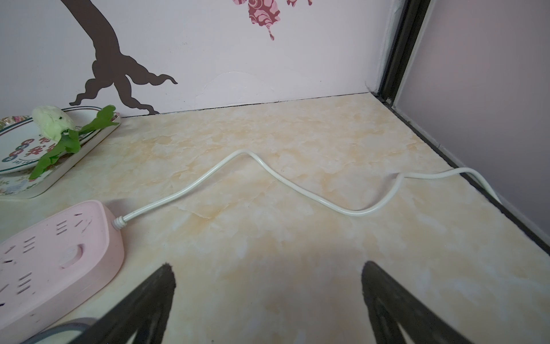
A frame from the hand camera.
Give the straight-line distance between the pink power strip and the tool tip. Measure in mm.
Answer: Roughly 192mm.
